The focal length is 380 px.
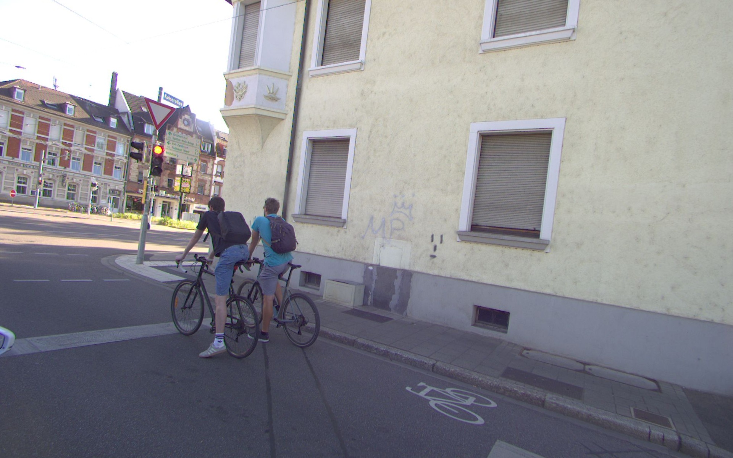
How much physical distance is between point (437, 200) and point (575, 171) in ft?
7.56

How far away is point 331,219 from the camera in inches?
322

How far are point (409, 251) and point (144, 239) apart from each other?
1616cm

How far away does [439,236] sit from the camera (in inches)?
277

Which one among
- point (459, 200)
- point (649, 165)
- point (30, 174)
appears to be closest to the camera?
point (649, 165)

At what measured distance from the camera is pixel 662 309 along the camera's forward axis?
5285 mm

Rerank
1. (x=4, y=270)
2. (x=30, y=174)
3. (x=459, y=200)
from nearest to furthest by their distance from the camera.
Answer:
(x=459, y=200) → (x=4, y=270) → (x=30, y=174)

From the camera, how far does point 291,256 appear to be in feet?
16.9

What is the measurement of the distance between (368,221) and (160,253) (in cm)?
896

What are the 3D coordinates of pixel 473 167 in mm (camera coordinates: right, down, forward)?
(1886, -1245, 6767)

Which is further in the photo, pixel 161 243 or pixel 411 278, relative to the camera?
pixel 161 243

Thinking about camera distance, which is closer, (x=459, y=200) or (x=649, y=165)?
(x=649, y=165)

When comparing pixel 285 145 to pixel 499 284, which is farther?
pixel 285 145

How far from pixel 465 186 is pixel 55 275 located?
8104mm

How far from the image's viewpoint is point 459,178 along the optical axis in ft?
22.6

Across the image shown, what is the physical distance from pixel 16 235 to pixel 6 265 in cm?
666

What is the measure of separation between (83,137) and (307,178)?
55.7 meters

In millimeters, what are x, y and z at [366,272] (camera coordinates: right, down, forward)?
(-42, 665, 7744)

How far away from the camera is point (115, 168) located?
55745 mm

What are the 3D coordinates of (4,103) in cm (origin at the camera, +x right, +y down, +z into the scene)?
(-4096, -1473, 4243)

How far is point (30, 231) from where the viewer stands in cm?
1466

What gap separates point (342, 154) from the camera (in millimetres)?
8511

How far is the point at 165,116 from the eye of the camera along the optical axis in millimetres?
10226
